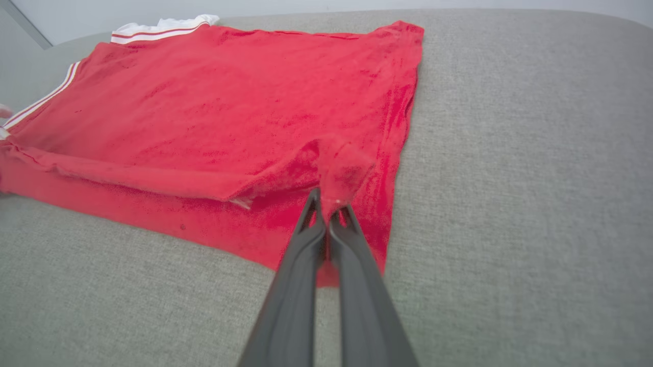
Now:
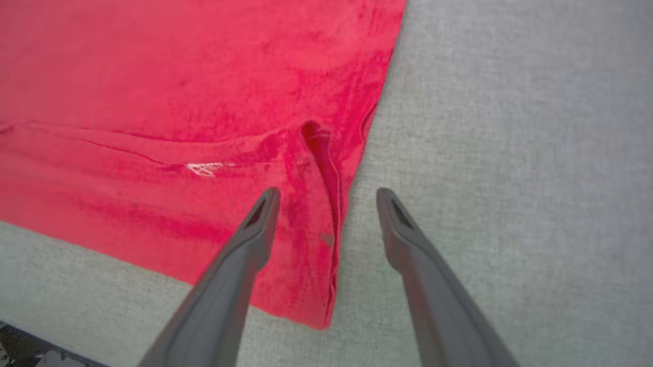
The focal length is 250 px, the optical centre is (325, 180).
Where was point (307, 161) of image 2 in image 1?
moved
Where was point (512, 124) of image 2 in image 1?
[549, 211]
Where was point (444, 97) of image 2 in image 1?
[479, 188]
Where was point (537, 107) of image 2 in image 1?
[569, 195]
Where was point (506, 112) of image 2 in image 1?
[540, 200]
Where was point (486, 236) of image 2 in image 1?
[549, 326]
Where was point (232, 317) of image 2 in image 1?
on the gripper
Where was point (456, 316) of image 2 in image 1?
on the gripper
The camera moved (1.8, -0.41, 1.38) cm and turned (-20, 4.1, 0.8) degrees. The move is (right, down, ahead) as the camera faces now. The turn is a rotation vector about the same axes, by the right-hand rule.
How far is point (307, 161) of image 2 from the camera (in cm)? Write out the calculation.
In image 1: it moved, so can't triangulate
Depth ≈ 13.6 cm
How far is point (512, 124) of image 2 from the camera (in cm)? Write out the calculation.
In image 1: (549, 211)
Lens distortion: too large to triangulate
Depth ≈ 13.5 cm
